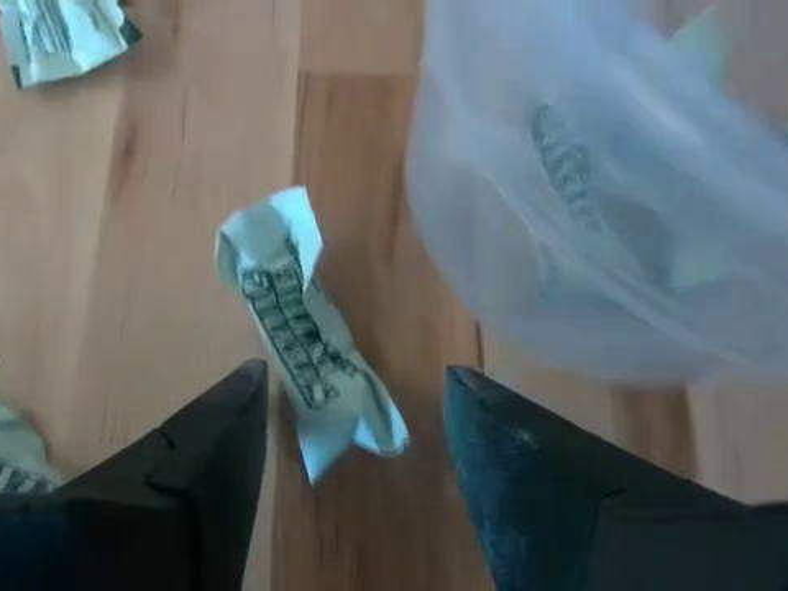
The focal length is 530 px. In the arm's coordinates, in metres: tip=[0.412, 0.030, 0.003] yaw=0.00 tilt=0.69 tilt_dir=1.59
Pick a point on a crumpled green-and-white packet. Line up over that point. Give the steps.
Crumpled green-and-white packet: pixel (304, 335)
Going straight down, the gripper lands at: (364, 393)
Error right in the image ~ -0.012 m
Error up in the image ~ 0.011 m
Image right, in the arm's axes = (cos(yaw), sin(yaw)) = (cos(0.00), sin(0.00)) = (1.000, 0.000)
Image up, in the arm's axes = (-sin(yaw), cos(yaw)) = (0.000, 1.000)
Move = error right * image right + error up * image up = -0.012 * (1.000, 0.000) + 0.011 * (0.000, 1.000) = (-0.012, 0.011) m
Goal = tip + move = (0.412, 0.030) + (-0.012, 0.011) = (0.400, 0.041) m
Distance to move = sqrt((-0.012)**2 + 0.011**2) = 0.016 m
Lined up to begin with (within 0.02 m)? 0.016 < 0.02, so yes
